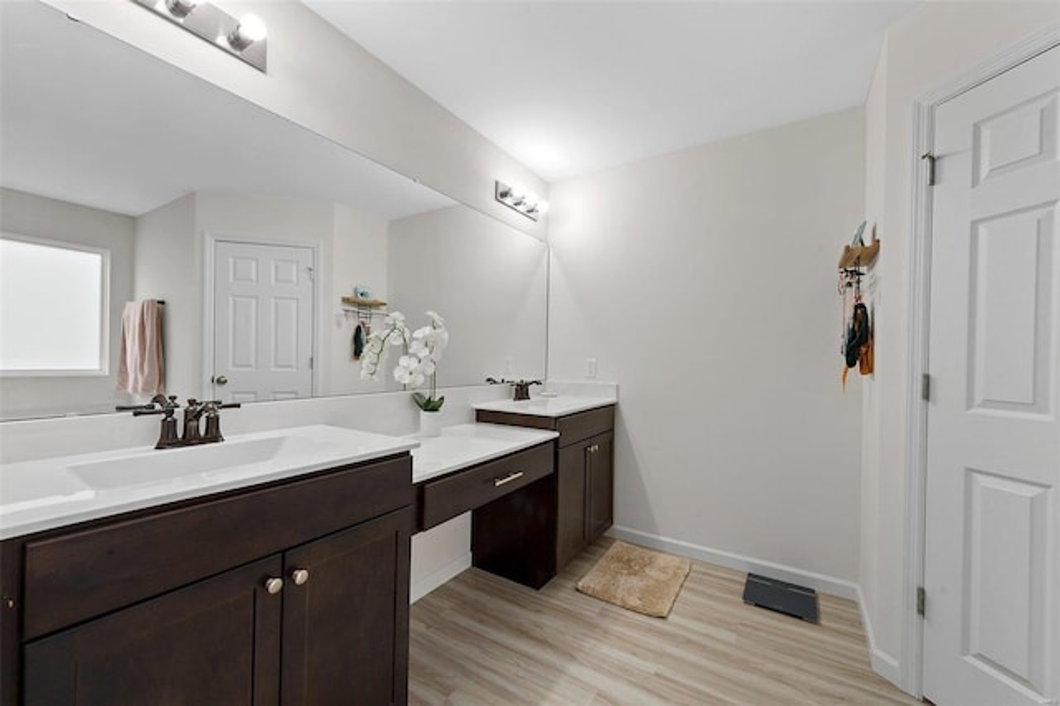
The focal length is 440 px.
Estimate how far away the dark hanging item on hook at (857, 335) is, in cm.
187.7
